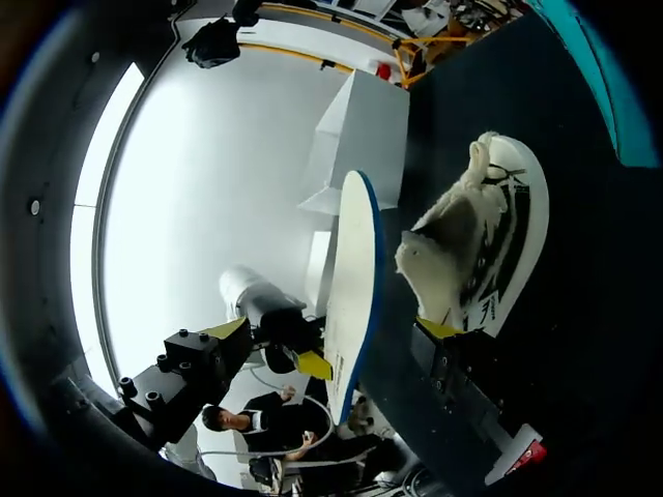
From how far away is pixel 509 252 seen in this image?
0.452ft

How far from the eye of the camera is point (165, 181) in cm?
121.5

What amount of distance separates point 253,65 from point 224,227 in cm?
133.3

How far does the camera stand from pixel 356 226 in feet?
0.517

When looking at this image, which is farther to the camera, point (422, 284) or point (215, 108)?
point (215, 108)

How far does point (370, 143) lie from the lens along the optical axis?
0.370 meters

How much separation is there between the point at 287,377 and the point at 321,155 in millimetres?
1832

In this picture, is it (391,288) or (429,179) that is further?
(391,288)

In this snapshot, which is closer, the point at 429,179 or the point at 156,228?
the point at 429,179

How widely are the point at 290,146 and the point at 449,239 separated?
4.983 ft

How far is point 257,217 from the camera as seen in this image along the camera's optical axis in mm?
1452

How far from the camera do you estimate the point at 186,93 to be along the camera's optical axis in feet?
3.764

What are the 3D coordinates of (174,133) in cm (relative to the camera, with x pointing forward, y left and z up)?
(117.8, 121.5, 86.6)

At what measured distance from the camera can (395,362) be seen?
1.022ft

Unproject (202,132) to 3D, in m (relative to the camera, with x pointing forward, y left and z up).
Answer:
(1.244, 0.964, 0.842)

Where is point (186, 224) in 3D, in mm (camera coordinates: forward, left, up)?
(1308, 1044, 156)

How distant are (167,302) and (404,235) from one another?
1.812 metres

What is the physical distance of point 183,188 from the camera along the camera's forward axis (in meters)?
1.270

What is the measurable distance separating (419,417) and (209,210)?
62.09 inches

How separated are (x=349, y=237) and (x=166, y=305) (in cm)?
179.0

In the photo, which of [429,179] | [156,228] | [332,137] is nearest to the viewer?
[429,179]

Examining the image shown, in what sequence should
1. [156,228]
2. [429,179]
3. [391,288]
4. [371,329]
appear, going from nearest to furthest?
[371,329], [429,179], [391,288], [156,228]

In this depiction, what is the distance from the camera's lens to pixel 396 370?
0.303 m
